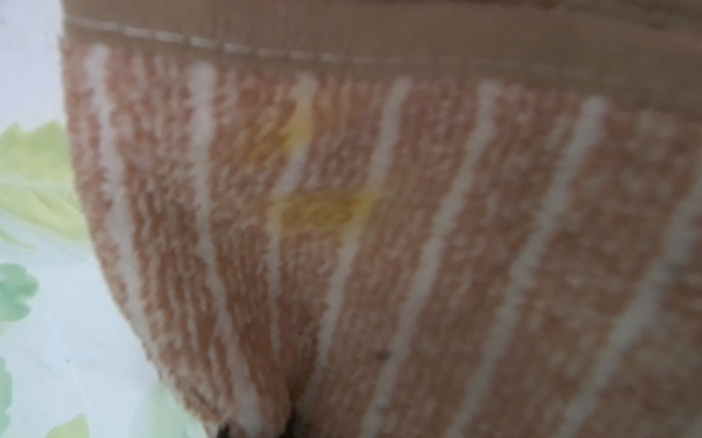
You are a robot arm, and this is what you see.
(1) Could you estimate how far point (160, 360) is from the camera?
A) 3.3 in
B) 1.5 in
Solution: A)
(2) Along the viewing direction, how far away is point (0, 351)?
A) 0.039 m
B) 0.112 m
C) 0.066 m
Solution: B)
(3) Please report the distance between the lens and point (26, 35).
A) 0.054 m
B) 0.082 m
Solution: B)
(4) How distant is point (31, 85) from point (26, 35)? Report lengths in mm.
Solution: 11 mm
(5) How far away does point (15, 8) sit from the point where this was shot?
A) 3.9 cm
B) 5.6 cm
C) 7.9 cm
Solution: C)
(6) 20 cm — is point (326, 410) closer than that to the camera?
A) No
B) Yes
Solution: B)
